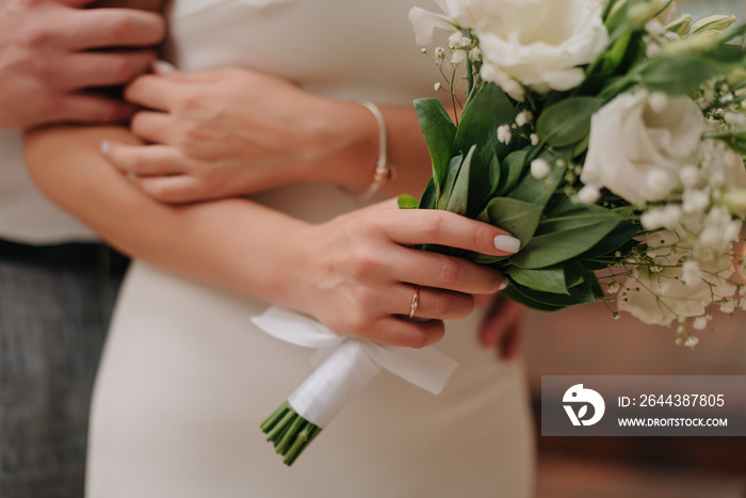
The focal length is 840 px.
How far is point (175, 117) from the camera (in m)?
0.606
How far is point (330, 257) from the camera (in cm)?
51.9
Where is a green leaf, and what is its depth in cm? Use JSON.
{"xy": [565, 239], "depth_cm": 44.3}
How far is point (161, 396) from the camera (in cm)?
63.4
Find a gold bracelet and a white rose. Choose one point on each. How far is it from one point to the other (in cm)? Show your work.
Gold bracelet: at (383, 159), depth ≈ 60.2 cm
White rose: at (643, 145), depth ≈ 39.5 cm
Difference in the image plane ≈ 12.0 cm
Depth difference = 60.2 − 39.5 = 20.7 cm
Total distance = √(difference in the image plane² + depth difference²) = √(12.0² + 20.7²) = 23.9 cm
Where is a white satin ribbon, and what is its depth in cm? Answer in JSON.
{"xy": [347, 364], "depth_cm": 53.8}
